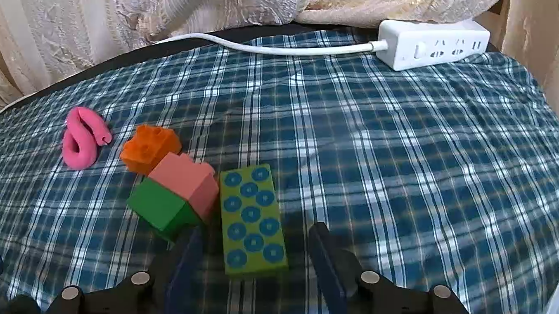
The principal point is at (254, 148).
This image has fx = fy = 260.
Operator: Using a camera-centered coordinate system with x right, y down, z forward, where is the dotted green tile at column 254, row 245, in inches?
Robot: (-0.1, 1.5, 4.4)
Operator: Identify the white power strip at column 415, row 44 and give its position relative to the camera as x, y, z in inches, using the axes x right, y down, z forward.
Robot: (5.8, -4.4, 7.4)
